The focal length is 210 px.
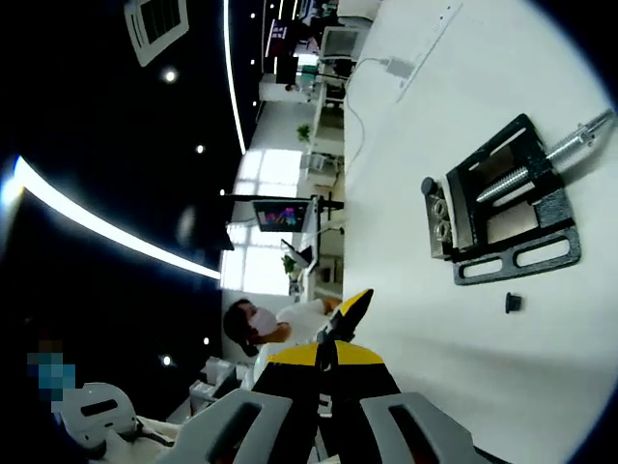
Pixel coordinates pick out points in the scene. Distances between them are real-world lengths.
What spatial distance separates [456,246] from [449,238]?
1.5 cm

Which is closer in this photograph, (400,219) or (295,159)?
(400,219)

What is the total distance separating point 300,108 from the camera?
4.883 metres

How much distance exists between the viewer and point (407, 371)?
25.6 centimetres

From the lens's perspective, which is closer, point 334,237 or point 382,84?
point 382,84

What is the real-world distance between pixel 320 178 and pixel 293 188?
680 millimetres

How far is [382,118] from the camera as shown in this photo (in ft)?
1.410

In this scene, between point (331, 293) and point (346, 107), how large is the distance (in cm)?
176.6

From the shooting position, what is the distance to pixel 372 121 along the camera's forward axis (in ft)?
1.651

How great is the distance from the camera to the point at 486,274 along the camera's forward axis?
151 millimetres

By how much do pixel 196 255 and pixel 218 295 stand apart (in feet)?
4.349

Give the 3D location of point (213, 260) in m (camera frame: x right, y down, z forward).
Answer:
(-2.295, 0.305, 3.961)

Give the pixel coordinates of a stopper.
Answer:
[514, 302]

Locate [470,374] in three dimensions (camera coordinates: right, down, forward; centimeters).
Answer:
(15.7, 13.5, 14.0)

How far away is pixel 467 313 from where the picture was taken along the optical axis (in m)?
0.172

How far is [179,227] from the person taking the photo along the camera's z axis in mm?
906

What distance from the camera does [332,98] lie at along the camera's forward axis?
314.6 centimetres

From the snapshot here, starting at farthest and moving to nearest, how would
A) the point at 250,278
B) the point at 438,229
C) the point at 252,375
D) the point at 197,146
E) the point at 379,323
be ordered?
the point at 250,278 → the point at 197,146 → the point at 379,323 → the point at 252,375 → the point at 438,229
